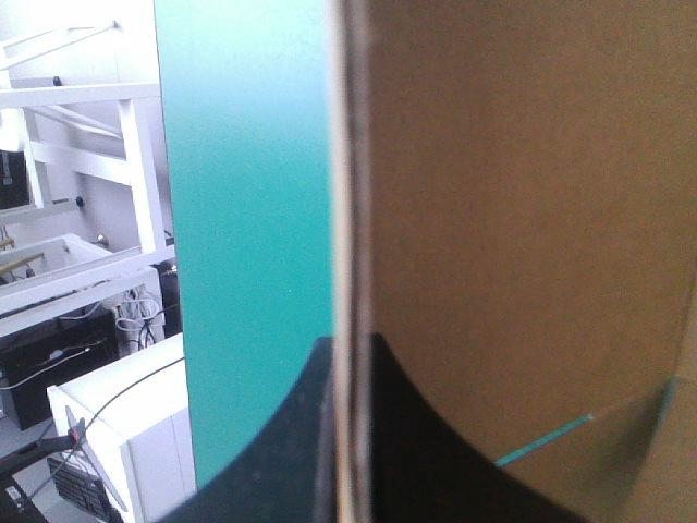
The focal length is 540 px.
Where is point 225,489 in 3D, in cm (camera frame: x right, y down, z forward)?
(-1.4, 3.1, 6.6)

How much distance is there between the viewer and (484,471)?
69 mm

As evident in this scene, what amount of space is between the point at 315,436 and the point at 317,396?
12 mm

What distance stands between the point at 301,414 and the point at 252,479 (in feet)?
0.058

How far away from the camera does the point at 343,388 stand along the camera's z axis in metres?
0.097

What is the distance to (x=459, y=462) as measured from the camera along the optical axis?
7.1cm

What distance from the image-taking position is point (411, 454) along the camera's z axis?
0.072 meters

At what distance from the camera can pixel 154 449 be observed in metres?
1.370

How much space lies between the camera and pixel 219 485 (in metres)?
0.067

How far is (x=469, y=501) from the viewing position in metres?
0.061

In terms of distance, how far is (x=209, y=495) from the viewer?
65 mm

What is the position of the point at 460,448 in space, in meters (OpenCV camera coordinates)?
(0.016, 0.030, 0.075)

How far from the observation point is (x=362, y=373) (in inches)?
3.94

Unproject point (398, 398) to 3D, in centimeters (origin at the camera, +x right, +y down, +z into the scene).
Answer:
(0.9, 2.7, 8.8)
